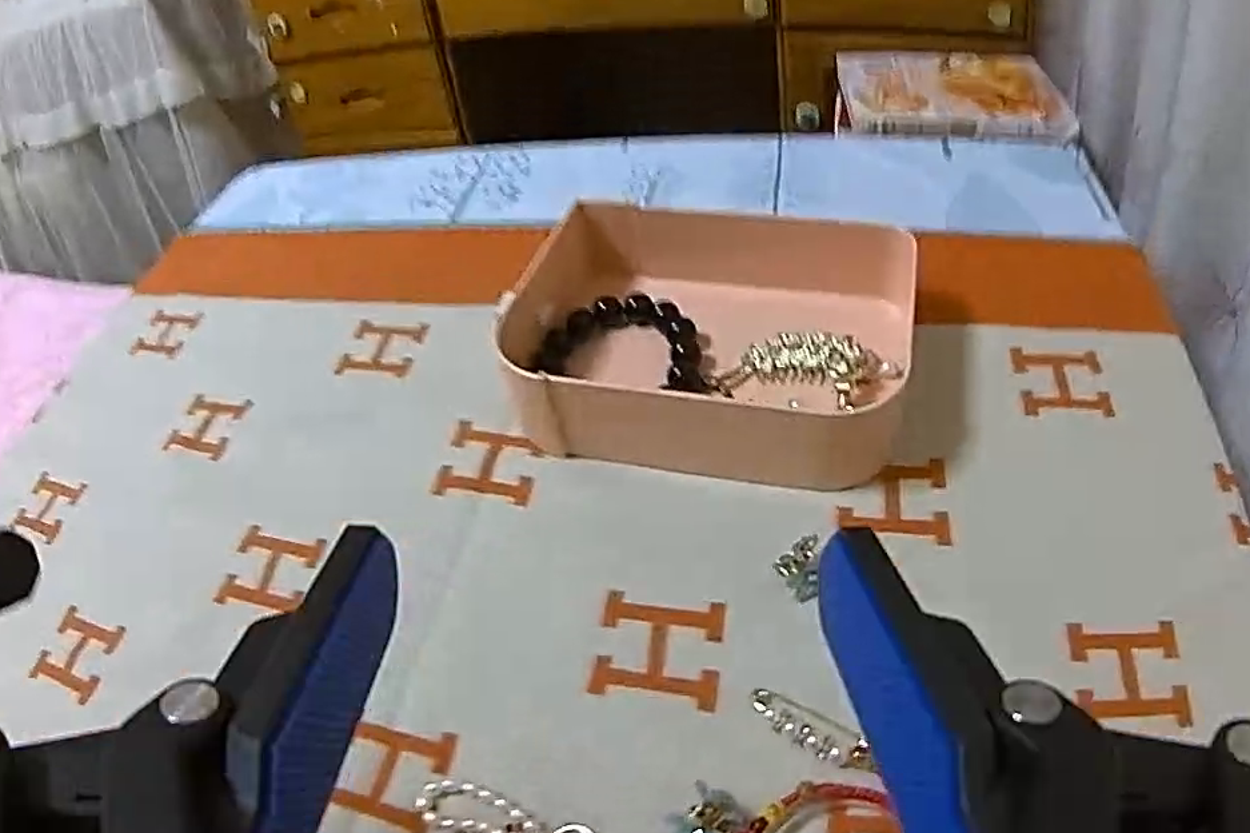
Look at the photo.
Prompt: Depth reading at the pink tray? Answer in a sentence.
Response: The pink tray has a depth from the camera of 0.415m.

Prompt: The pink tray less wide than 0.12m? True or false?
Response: False.

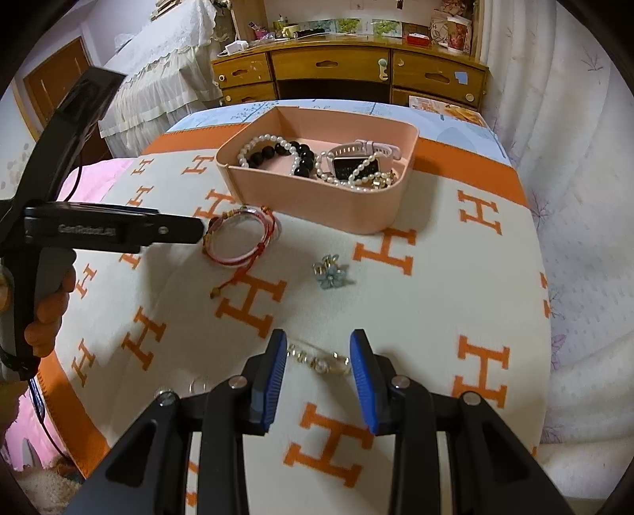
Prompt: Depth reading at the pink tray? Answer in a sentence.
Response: The pink tray has a depth from the camera of 0.172m.

